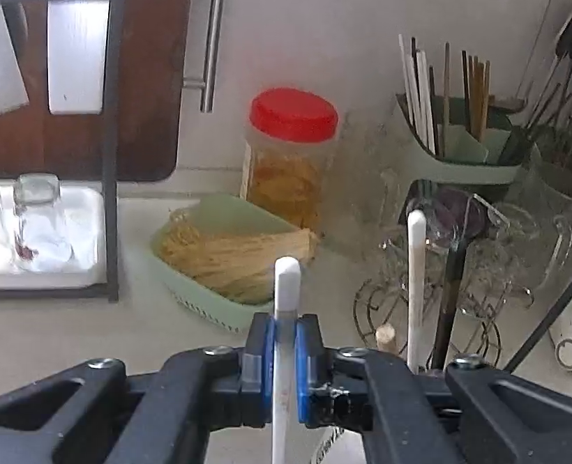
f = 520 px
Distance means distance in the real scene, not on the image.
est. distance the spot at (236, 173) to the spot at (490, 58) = 36.3cm
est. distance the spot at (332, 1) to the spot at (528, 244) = 33.6cm
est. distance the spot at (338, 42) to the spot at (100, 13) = 30.5cm
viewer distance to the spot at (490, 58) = 62.1cm
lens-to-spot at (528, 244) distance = 51.9cm
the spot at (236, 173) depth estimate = 64.3cm
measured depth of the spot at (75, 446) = 6.9cm
